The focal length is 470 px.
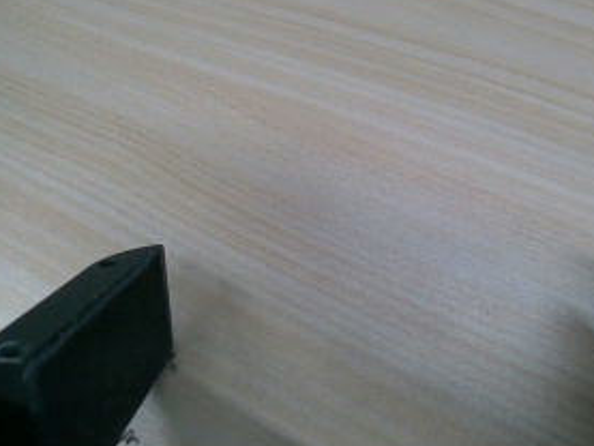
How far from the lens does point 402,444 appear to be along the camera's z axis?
0.090 meters

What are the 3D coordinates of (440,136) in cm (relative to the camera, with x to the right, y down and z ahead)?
(3.9, -2.3, 12.3)

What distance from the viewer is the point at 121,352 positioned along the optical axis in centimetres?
7.1

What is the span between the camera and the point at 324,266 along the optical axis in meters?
0.108

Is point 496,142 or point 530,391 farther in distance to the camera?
point 496,142

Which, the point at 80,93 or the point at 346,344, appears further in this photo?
the point at 80,93

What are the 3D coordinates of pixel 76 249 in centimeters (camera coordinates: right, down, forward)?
(-5.2, 0.6, 11.6)

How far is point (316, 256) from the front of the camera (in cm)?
11.0

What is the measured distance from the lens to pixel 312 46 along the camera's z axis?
0.465ft

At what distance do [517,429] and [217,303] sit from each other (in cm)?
6.8

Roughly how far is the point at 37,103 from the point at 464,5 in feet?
0.432

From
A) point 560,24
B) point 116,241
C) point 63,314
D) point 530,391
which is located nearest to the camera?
point 63,314

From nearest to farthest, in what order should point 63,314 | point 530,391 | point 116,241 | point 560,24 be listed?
point 63,314, point 530,391, point 116,241, point 560,24

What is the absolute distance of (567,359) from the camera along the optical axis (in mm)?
93

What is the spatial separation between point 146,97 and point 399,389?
0.340 ft

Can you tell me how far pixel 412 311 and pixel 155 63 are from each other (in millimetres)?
104

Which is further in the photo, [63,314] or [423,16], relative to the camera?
[423,16]

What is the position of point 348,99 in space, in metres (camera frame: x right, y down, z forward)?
(0.015, -0.035, 0.131)

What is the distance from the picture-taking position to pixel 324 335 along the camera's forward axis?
10.1 centimetres

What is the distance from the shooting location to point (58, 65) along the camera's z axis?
0.479ft

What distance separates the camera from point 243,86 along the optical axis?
0.136 m

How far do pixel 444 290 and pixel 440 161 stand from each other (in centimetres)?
3.5

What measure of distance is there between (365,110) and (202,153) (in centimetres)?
4.6
